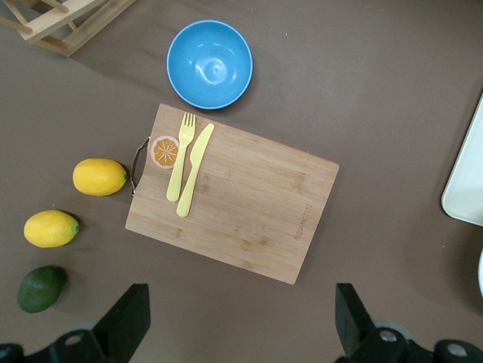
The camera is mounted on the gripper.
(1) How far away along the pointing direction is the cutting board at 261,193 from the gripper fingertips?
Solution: 39.4cm
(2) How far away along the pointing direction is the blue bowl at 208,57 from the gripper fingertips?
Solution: 38.1cm
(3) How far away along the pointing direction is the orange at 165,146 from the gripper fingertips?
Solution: 39.0cm
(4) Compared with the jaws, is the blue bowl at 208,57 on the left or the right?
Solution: Left
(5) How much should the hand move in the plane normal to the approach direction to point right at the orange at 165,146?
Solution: 16.0cm to the left and 7.0cm up
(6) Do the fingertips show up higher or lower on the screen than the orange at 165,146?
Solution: Lower
